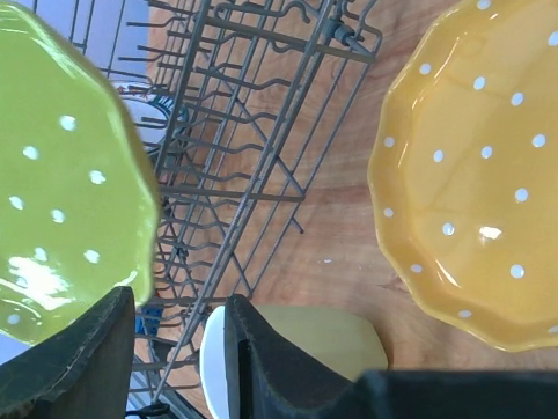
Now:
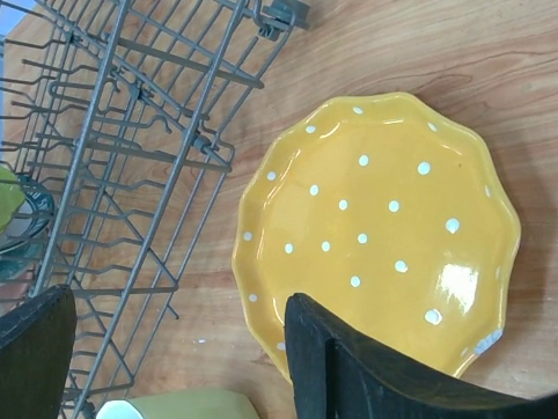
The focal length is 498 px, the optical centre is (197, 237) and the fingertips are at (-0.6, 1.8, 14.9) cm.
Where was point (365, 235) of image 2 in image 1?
[543, 136]
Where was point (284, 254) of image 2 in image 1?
[431, 162]
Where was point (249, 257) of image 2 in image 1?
[388, 166]
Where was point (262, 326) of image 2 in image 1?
[395, 246]
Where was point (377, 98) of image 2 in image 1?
out of view
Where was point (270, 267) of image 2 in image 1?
[412, 179]
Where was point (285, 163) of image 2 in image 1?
[444, 52]
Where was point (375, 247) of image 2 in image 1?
[556, 151]
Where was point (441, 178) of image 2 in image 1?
out of view
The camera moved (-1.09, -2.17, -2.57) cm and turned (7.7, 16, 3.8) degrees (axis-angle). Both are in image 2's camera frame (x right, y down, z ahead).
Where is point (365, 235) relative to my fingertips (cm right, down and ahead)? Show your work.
Same point in image 1: (543, 136)
Lens distortion: small
Without the rotation = (543, 136) rotated by (-7.7, -16, -3.8) degrees = (358, 198)
Shift in y = 198 - 235 = -37 px
Pixels from centre = 198 - 237 = -39 px
Depth = (focal length × move down - pixels from centre × move ahead) / shift = (498 × (-2.17) - (-39) × (-2.57)) / (-37) = (-1080.66 - 100.23) / (-37) = -1180.89 / (-37) = 31.9 cm
Right of the camera = (x - centre x) × depth / focal length = (365 - 197) × 31.9 / 498 = 10.8 cm
Down from the camera = (y - centre y) × depth / focal length = (235 - 237) × 31.9 / 498 = -0.1 cm
From the fingertips = (right, down, depth) - fingertips = (10.8, -0.1, 31.9) - (-0.6, 1.8, 14.9) = (11.4, -1.9, 17.0) cm
Between the fingers? no
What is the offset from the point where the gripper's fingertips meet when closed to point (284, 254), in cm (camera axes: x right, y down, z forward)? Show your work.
Same point in image 1: (431, 162)
Lens distortion: small
Without the rotation = (431, 162) rotated by (-7.7, -16, -3.8) degrees = (273, 224)
Shift in y = 224 - 254 = -30 px
Pixels from centre = 224 - 237 = -13 px
Depth = (focal length × move down - pixels from centre × move ahead) / shift = (498 × (-2.17) - (-13) × (-2.57)) / (-30) = (-1080.66 - 33.41) / (-30) = -1114.07 / (-30) = 37.1 cm
Right of the camera = (x - centre x) × depth / focal length = (284 - 197) × 37.1 / 498 = 6.5 cm
Down from the camera = (y - centre y) × depth / focal length = (254 - 237) × 37.1 / 498 = 1.3 cm
From the fingertips = (right, down, depth) - fingertips = (6.5, 1.3, 37.1) - (-0.6, 1.8, 14.9) = (7.1, -0.5, 22.2) cm
Between the fingers? no
